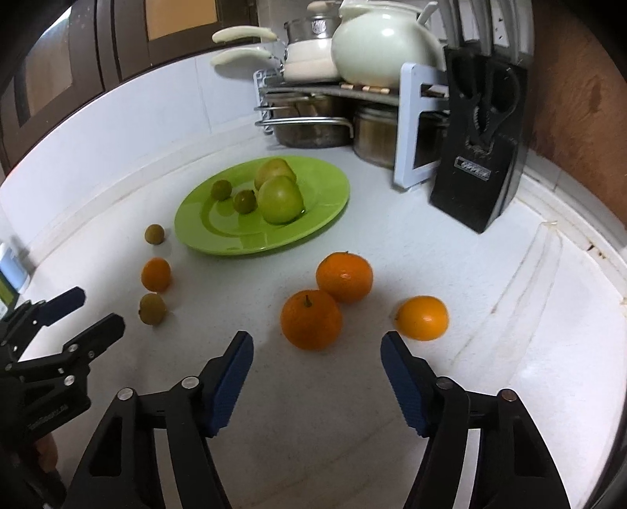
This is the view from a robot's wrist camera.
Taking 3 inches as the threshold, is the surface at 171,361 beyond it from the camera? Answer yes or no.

yes

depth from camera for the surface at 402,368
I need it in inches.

3.4 inches

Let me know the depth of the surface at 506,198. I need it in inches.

9.1 inches

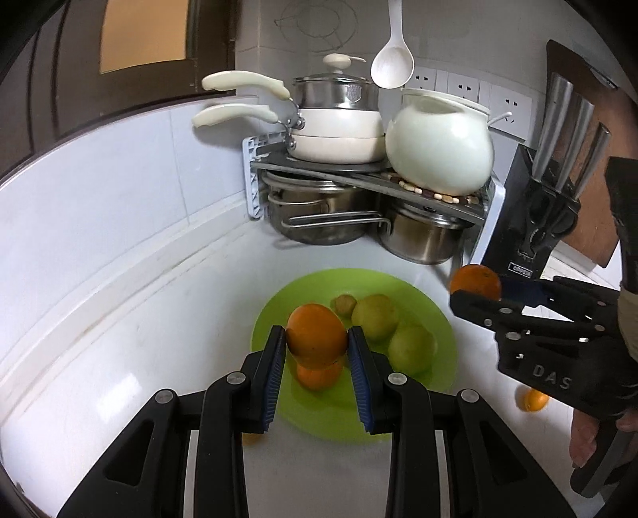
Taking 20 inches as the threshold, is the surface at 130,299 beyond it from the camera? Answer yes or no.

no

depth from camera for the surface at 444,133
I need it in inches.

8.5 inches

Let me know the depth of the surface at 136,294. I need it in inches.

11.9 inches

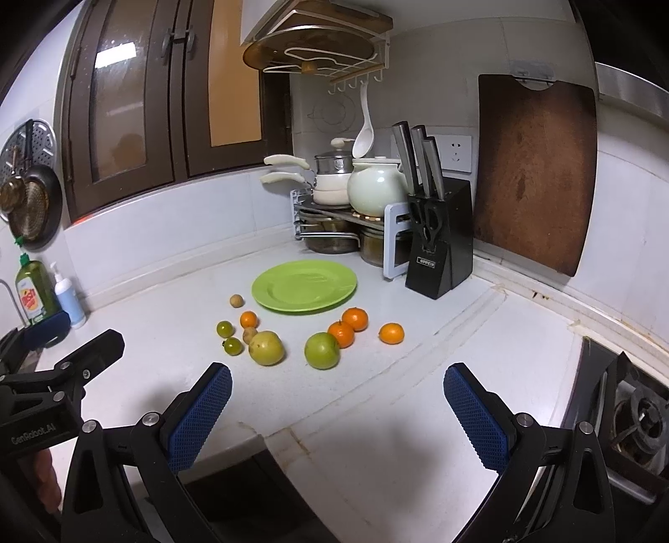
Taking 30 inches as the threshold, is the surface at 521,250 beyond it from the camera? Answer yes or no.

no

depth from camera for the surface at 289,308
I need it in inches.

17.9 inches

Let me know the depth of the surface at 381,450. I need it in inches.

9.2 inches

